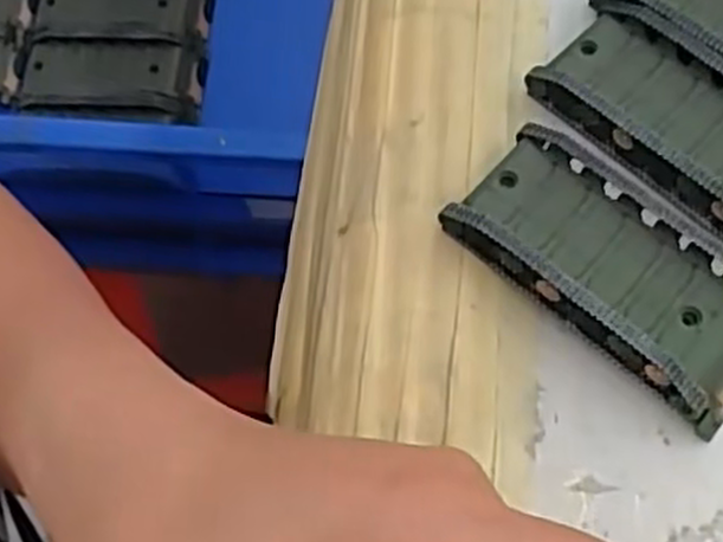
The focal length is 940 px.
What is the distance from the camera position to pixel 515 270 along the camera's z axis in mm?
270

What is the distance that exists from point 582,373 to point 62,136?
0.902 feet

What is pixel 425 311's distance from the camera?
27.5 centimetres

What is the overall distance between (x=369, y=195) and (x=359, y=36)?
69mm

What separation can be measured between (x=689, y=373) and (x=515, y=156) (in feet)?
0.268

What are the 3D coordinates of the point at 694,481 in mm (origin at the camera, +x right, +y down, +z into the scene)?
(93, 59, 259)

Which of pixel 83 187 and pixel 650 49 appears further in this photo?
pixel 83 187

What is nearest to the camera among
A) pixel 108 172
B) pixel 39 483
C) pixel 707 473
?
pixel 39 483

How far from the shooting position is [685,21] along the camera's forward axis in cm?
30.1

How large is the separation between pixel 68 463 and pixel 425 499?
8.0 cm

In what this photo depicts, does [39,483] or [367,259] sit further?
[367,259]

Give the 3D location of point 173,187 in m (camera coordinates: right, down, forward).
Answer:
(-0.098, -0.044, 0.495)

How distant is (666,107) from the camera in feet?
0.967

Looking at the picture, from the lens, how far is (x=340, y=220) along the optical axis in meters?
0.292

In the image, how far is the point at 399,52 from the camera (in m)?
0.315

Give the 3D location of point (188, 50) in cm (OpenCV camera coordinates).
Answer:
(-9.6, -12.3, 52.8)

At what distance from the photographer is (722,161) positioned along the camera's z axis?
28.3 cm

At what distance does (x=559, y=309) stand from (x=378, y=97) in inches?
3.70

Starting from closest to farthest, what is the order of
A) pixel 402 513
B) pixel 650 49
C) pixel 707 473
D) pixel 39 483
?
pixel 402 513, pixel 39 483, pixel 707 473, pixel 650 49

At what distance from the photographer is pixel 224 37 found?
0.675m

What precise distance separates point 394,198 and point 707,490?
124 mm

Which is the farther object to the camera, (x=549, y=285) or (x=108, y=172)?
(x=108, y=172)

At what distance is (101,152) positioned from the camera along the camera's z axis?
1.451 ft
